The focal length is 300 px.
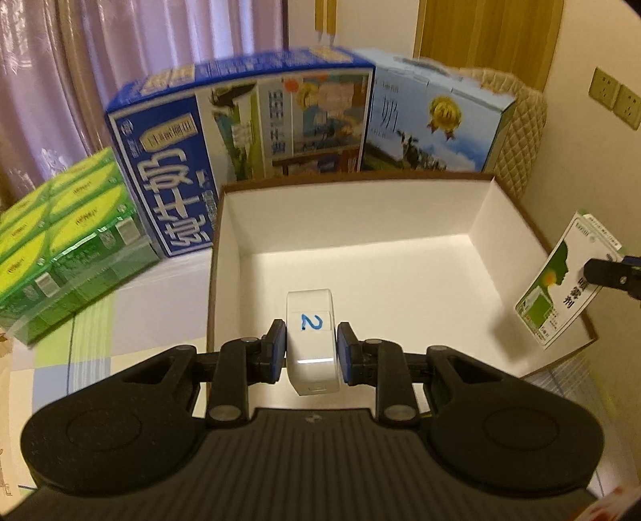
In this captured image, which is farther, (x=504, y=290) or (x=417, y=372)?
(x=504, y=290)

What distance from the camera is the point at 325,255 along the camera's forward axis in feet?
1.285

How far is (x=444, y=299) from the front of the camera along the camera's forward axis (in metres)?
0.351

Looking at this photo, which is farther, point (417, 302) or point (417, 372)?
point (417, 302)

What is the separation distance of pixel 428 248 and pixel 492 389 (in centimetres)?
36.4

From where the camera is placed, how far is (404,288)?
1.185 feet

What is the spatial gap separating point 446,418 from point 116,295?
41.4 centimetres

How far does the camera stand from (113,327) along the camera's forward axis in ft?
1.024

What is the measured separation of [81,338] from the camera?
0.296 meters

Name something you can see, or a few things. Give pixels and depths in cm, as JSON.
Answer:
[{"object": "white plug adapter", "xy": [313, 341], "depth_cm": 13.3}, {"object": "dark blue milk carton case", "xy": [240, 152], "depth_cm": 30.5}]

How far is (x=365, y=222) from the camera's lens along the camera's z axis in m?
0.370

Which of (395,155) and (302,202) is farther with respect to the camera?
(395,155)

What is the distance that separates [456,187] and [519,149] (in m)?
0.466

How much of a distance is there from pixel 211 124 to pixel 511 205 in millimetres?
358

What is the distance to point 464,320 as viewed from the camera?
0.330 meters

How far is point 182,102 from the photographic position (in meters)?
0.238

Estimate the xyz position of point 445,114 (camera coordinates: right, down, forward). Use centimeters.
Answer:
(17.3, -18.4, 33.2)

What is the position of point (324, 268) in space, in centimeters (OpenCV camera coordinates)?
(1.4, 1.7, 37.9)
